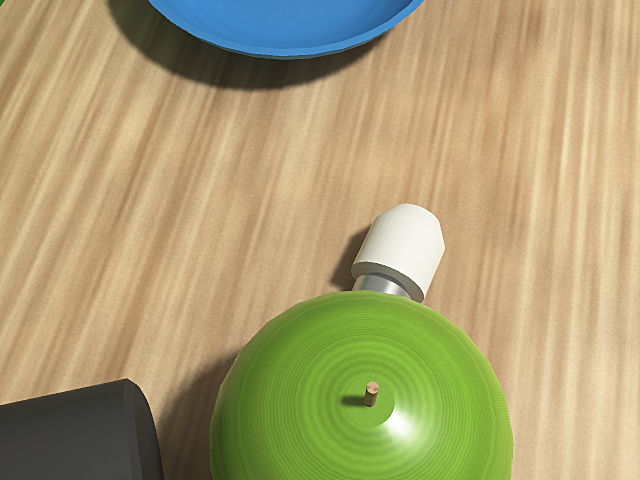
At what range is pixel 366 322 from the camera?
18.7cm

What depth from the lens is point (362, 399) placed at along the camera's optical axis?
0.17 meters

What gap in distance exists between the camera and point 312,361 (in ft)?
0.59

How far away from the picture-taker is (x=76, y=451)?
19.3 cm

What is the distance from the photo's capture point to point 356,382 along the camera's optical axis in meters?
0.18

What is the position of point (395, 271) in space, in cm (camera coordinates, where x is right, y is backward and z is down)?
(2.2, -23.9, 0.9)

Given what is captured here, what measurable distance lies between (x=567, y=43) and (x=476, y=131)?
0.181ft

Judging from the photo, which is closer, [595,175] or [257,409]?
[257,409]

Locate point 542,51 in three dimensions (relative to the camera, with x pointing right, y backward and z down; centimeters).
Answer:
(8.3, -30.6, -7.1)

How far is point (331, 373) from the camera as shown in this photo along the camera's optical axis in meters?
0.18

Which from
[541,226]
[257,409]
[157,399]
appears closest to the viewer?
[257,409]

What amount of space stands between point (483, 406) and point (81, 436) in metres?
0.10

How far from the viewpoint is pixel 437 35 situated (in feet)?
1.01

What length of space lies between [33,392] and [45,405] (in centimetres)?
4.6

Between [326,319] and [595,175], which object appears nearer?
[326,319]

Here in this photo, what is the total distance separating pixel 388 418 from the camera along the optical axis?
173 millimetres

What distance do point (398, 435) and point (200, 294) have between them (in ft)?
0.35

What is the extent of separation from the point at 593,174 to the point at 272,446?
0.16 metres

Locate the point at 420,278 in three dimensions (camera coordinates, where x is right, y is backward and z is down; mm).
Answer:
(30, -241, 11)

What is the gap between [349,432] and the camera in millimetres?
172

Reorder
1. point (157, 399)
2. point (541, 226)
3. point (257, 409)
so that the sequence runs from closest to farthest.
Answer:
point (257, 409) → point (157, 399) → point (541, 226)

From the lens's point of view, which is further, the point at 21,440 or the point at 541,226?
the point at 541,226
